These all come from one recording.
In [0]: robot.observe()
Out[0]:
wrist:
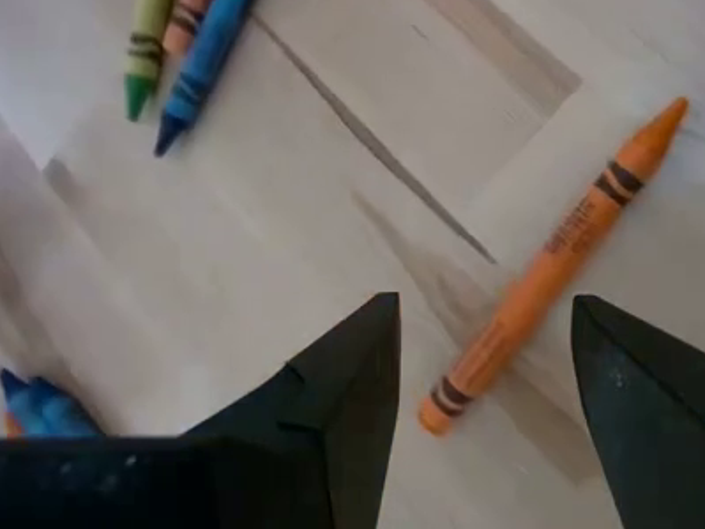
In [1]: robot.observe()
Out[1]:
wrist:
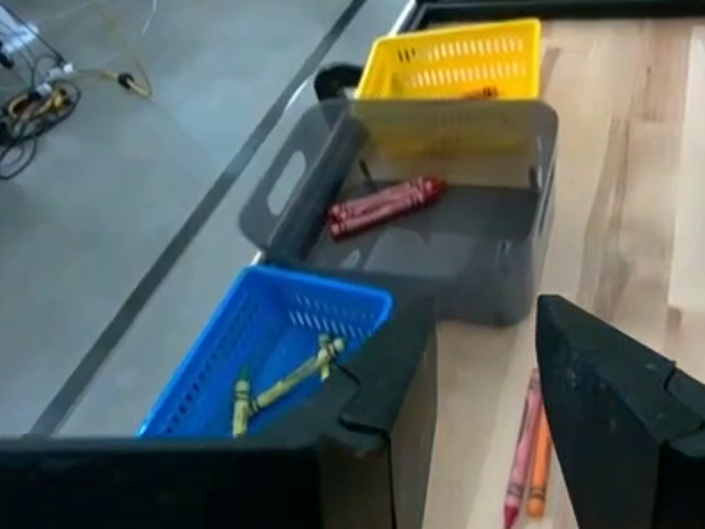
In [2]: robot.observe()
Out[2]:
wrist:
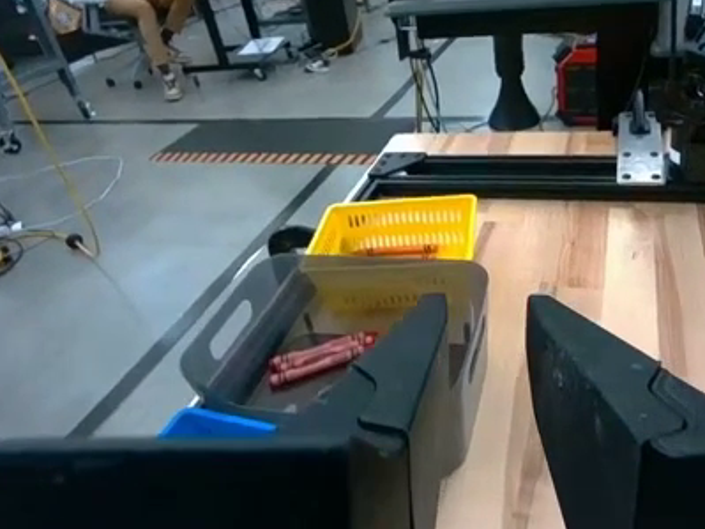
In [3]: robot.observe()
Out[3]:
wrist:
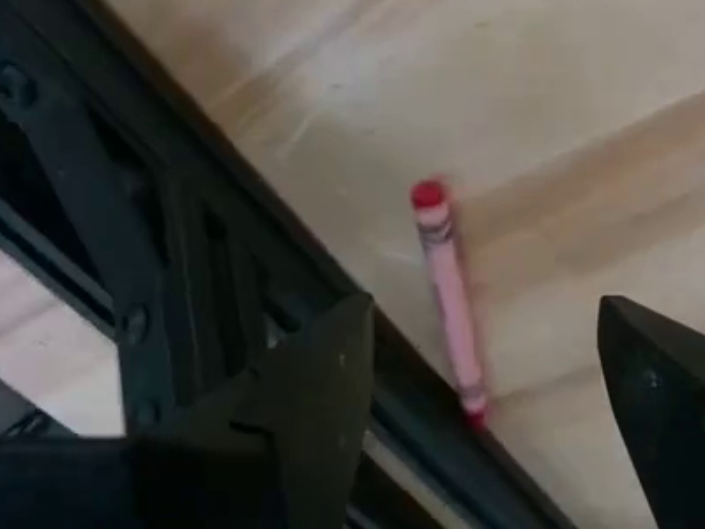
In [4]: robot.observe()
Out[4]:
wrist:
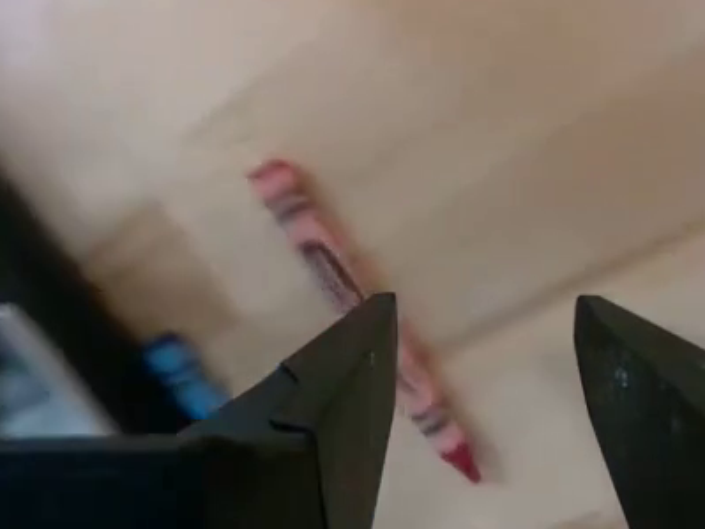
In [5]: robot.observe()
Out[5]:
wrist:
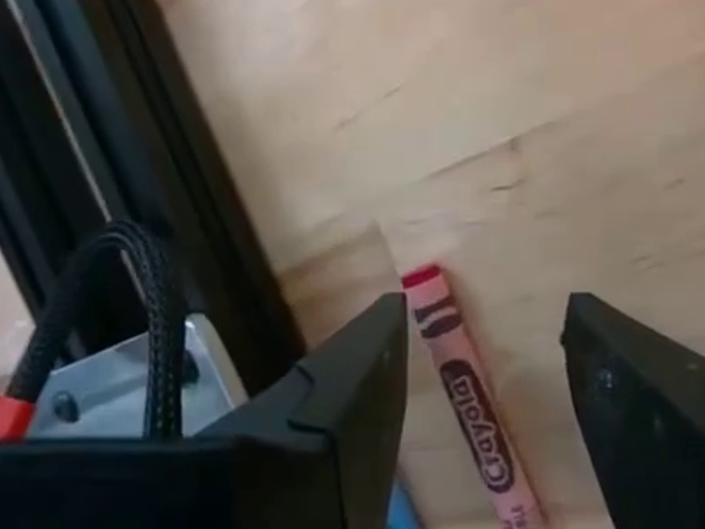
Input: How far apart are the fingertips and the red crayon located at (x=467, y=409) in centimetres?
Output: Distance from the claw tips to the red crayon located at (x=467, y=409) is estimated at 2.2 cm.
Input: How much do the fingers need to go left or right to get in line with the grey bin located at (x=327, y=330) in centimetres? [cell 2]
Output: Seen from the wrist camera, the grey bin located at (x=327, y=330) is offset from the fingertips by 10.8 cm left.
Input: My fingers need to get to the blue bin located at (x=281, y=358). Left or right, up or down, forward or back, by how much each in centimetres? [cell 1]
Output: Reaching the blue bin located at (x=281, y=358) means the fingers travel 11.7 cm left, 16.8 cm down and 23.9 cm forward.
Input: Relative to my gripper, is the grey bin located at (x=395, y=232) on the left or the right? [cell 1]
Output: Relative to the gripper, the grey bin located at (x=395, y=232) is on the left.
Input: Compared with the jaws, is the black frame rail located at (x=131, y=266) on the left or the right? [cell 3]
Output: Relative to the gripper, the black frame rail located at (x=131, y=266) is on the left.
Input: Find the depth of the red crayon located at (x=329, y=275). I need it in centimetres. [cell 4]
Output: The distance from the camera to the red crayon located at (x=329, y=275) is 13.8 cm.
